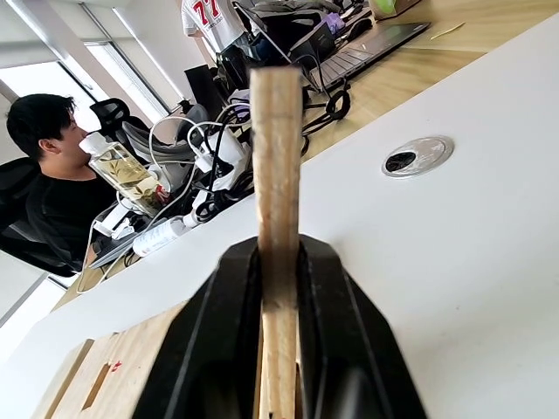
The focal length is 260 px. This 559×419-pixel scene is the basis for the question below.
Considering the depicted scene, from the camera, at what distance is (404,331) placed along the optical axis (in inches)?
5.54

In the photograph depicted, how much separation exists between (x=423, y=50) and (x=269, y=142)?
54.3 centimetres

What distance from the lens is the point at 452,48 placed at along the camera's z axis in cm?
39.6

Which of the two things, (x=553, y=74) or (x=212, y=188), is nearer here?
(x=553, y=74)

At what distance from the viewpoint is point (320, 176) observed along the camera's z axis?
1.023 ft

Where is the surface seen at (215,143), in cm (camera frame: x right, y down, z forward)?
(-11.6, -14.8, 48.2)

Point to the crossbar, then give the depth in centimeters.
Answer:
[275, 175], 7.6 centimeters

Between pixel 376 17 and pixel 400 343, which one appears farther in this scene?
pixel 376 17

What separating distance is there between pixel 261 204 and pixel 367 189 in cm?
18.9

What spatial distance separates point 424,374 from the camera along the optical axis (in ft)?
0.403

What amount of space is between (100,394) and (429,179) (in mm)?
306

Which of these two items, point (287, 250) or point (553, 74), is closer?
point (287, 250)

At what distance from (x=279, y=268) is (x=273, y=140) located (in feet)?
0.133

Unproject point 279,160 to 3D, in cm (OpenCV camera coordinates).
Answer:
(0.0, -1.8, 7.5)

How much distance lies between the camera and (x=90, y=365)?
0.249 meters

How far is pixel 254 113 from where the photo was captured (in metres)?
0.071

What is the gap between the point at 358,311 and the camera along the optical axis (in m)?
0.063

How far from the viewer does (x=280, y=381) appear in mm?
104
